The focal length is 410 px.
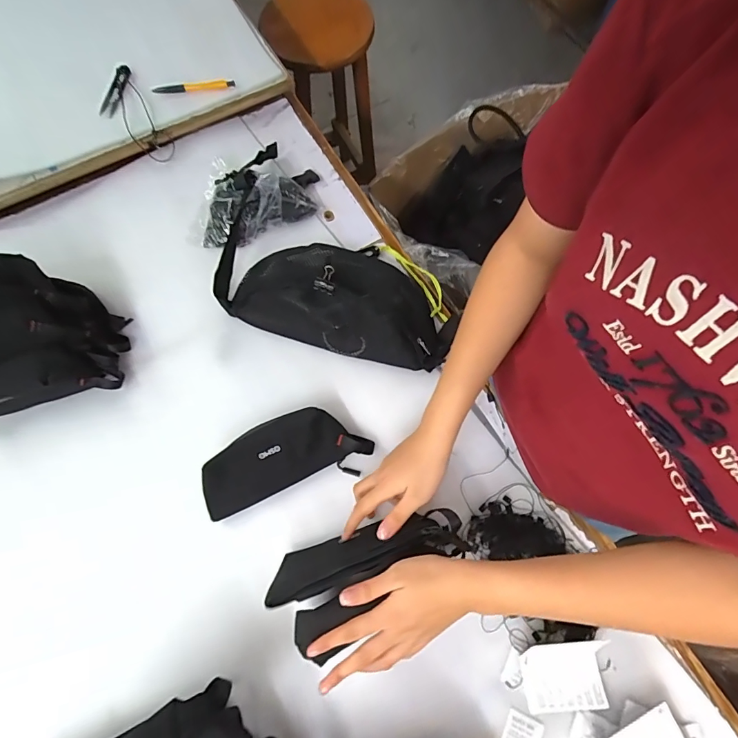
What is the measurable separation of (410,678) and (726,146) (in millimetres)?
564

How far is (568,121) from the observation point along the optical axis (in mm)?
274

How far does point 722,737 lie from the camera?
1.450 feet

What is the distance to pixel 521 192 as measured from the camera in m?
0.992

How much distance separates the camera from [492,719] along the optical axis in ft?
1.473

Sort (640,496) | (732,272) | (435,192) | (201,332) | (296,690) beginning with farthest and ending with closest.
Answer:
(435,192) > (201,332) > (296,690) > (640,496) > (732,272)

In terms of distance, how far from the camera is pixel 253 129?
0.680 m

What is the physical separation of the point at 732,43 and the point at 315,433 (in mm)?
449

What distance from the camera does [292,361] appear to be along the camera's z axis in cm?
55.6

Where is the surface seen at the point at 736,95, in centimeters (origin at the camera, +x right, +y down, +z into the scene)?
(15.5, -11.5, 17.1)

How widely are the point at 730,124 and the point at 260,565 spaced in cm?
56.1

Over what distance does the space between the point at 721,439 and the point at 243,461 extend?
0.436m

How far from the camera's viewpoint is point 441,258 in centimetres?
81.7

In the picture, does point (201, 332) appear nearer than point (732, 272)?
No

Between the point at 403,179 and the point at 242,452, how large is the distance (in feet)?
2.343

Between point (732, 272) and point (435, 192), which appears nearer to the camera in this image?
point (732, 272)

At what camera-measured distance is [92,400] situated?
0.536 meters

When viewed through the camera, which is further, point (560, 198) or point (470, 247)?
point (470, 247)

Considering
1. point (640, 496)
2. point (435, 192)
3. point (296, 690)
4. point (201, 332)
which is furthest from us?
point (435, 192)

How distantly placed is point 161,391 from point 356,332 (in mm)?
276

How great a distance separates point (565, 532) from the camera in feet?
1.663

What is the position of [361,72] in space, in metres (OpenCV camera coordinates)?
(-0.020, -0.811, 1.111)

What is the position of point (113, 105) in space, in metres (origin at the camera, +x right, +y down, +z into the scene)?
(-0.400, -0.412, 0.635)
